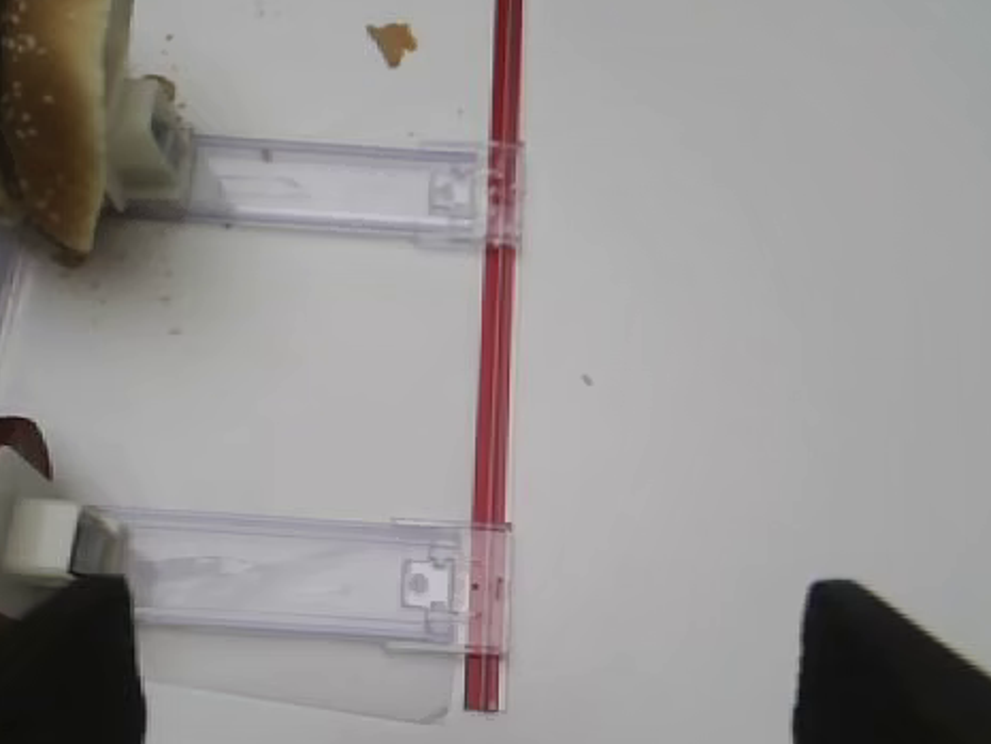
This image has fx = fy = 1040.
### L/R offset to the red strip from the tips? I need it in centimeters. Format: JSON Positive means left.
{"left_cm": -1.2}

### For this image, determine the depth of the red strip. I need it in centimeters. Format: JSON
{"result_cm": 35.2}

